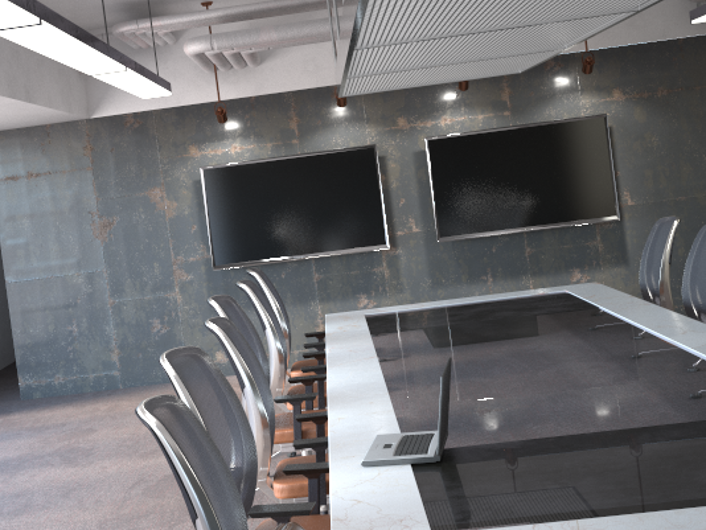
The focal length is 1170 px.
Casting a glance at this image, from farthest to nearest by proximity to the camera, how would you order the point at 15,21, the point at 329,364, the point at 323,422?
the point at 329,364 → the point at 323,422 → the point at 15,21

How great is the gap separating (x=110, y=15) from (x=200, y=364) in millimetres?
6350

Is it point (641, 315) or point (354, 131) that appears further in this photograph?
point (354, 131)

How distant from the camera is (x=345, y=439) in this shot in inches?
173

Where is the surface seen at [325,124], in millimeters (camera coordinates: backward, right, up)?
(-10726, -250, 1283)

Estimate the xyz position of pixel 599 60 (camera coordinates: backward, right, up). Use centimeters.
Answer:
(-1075, 220, 184)

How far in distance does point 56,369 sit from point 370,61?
5669 mm

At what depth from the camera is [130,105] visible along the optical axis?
35.0ft

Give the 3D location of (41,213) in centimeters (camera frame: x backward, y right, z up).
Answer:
(-1071, -290, 48)

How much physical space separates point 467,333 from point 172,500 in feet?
6.31

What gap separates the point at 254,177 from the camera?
10.6 m

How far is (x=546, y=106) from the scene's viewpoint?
10.8m

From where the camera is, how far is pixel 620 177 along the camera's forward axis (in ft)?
35.5

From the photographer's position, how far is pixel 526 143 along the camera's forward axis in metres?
10.7

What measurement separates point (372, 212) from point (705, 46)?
3.30 meters

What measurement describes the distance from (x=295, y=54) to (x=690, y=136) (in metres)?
3.61

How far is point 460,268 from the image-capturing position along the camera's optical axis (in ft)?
35.6

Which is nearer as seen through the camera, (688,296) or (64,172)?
(688,296)

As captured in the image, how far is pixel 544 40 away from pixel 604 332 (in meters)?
1.65

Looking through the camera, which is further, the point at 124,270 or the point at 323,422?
the point at 124,270

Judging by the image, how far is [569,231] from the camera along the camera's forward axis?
1086cm

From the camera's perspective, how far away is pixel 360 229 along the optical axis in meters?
10.7

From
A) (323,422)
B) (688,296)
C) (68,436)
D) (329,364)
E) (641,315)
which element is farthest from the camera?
(68,436)
